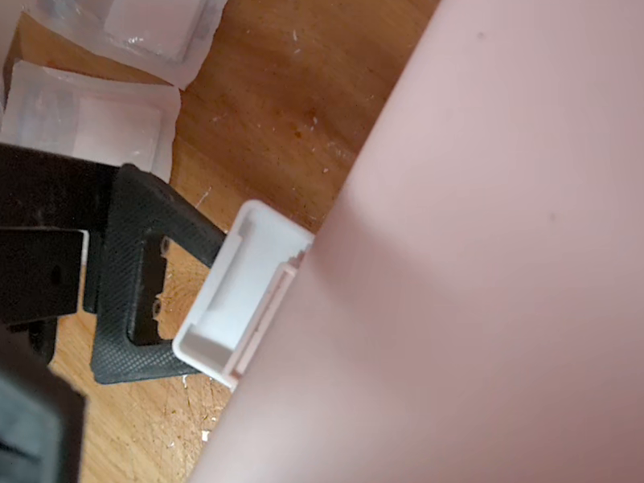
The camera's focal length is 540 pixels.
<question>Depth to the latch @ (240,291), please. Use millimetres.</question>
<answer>119 millimetres</answer>
